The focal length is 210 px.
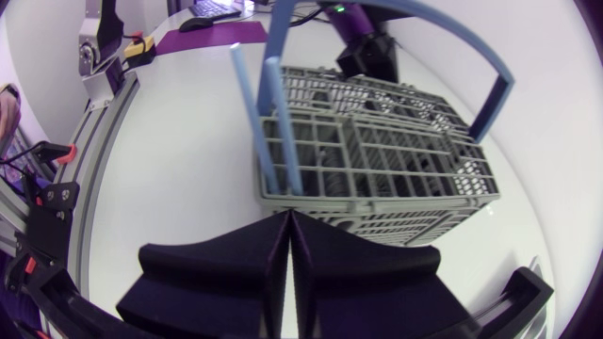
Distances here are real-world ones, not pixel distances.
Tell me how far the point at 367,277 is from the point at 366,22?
8.77 inches

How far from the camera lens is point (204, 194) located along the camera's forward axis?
23.1 cm

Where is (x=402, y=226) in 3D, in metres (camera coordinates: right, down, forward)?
(0.099, 0.061, 0.168)

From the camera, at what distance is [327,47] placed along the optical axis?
0.560 metres

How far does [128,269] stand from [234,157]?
0.194 meters

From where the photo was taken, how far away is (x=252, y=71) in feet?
1.358

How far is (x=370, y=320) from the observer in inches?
1.30

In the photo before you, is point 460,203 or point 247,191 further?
point 247,191

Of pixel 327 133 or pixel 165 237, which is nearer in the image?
pixel 327 133

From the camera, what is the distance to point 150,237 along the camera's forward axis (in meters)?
0.185

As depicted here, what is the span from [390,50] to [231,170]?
241 mm

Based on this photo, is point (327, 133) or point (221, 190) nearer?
point (327, 133)

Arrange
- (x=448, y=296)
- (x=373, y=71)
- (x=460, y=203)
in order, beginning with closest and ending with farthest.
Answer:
(x=448, y=296) → (x=460, y=203) → (x=373, y=71)

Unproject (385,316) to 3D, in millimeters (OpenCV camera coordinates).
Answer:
(20, 34, 33)

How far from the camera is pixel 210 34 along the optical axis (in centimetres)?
55.5

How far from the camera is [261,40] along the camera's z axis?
0.533m

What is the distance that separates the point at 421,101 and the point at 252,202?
222mm

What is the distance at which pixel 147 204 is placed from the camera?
208mm

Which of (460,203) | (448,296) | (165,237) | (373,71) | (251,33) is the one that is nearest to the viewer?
(448,296)

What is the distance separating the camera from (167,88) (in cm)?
35.5

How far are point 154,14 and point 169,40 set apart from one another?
7.287ft

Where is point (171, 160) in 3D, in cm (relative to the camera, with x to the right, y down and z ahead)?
(-16.2, 0.2, 25.2)

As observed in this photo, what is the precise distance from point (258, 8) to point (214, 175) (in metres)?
0.930
